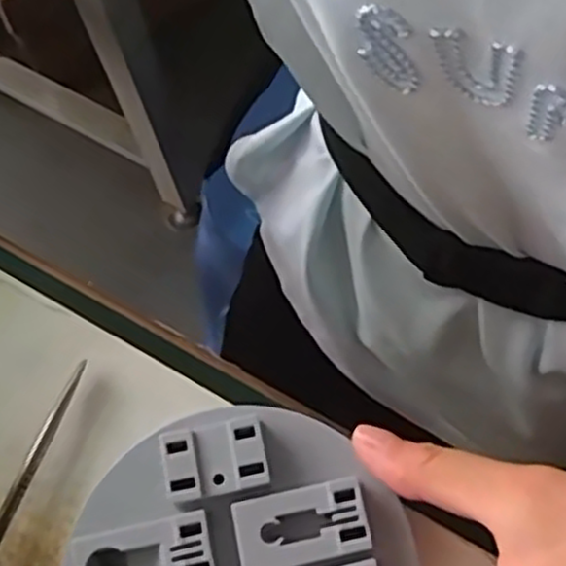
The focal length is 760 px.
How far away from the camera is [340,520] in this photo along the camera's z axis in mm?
214

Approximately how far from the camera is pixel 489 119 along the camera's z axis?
21.4cm

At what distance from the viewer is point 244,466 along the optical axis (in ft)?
0.720

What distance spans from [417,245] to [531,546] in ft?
0.539

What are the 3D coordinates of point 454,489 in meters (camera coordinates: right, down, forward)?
(0.047, 0.057, 0.203)

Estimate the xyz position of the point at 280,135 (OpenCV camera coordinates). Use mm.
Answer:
(0, -79, 418)

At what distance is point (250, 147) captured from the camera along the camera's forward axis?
43.9cm

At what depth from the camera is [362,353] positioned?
0.405 meters

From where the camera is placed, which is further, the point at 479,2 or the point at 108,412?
the point at 108,412

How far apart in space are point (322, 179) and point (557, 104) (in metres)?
0.191

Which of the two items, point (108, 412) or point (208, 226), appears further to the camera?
point (208, 226)

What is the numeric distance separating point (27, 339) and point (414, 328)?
0.176 metres

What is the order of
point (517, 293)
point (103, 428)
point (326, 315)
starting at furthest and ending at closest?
point (326, 315) > point (517, 293) > point (103, 428)

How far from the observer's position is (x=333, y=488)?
0.216 meters

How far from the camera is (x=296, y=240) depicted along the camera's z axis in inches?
15.66

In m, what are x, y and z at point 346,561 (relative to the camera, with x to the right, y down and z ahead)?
(0.018, 0.079, 0.208)

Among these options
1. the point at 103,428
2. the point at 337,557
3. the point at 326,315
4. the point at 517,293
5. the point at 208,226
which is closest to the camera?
the point at 337,557

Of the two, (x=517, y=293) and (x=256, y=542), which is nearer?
(x=256, y=542)

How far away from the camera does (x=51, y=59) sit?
1067 millimetres

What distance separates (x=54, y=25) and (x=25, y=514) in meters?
0.934

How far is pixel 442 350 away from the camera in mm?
354

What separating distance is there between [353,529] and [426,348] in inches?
6.33

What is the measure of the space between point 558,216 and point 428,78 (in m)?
0.066
